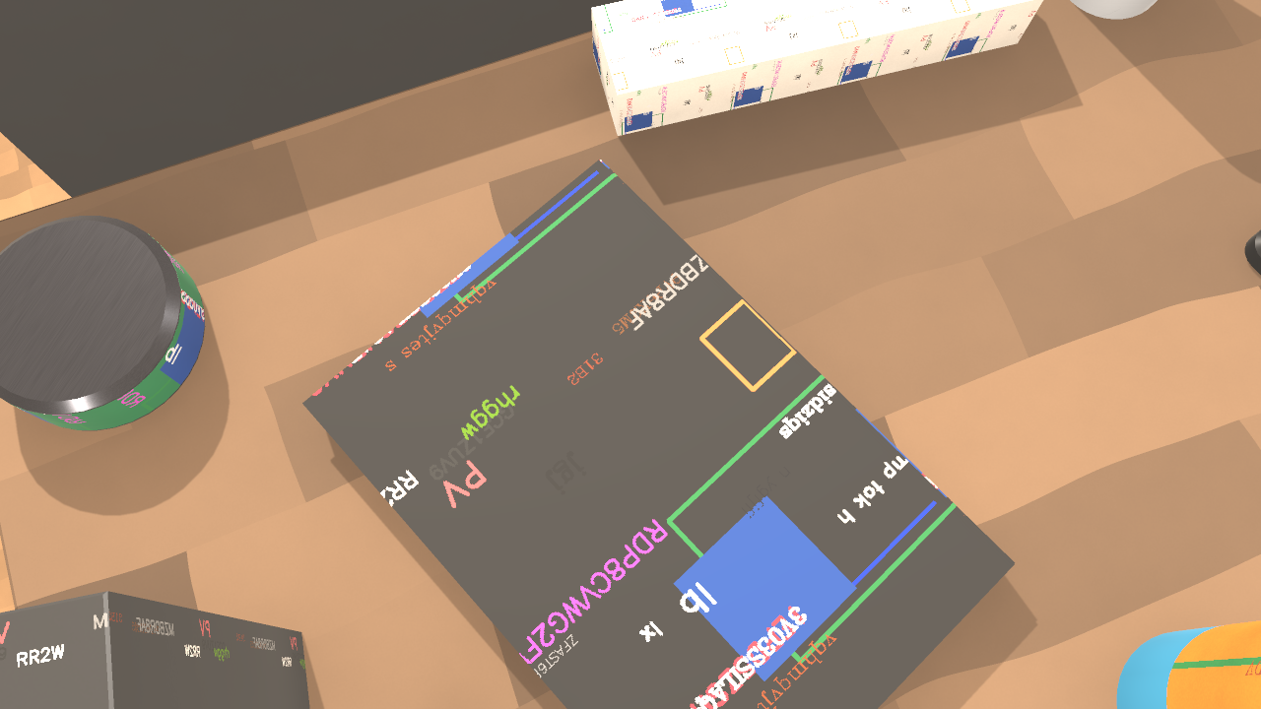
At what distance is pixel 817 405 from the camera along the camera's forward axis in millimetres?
430

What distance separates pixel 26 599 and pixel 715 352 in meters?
0.292

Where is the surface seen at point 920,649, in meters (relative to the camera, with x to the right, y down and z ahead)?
(0.109, 0.111, 0.401)

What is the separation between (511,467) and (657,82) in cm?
17.5

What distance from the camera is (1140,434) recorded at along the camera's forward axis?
0.447 meters

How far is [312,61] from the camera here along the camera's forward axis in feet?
2.150

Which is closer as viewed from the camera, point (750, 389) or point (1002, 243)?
point (750, 389)

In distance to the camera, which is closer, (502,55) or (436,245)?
(436,245)

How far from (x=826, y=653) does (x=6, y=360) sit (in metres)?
0.336

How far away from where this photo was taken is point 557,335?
0.439m

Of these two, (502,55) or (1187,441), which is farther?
(502,55)

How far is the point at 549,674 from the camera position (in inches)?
15.65

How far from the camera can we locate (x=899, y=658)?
400 mm

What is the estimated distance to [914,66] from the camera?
1.639 feet

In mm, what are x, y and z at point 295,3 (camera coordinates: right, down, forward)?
(-190, -199, 604)

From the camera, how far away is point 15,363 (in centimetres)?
41.6

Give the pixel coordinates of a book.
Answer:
(653, 477)

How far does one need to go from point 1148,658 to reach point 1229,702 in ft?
0.218
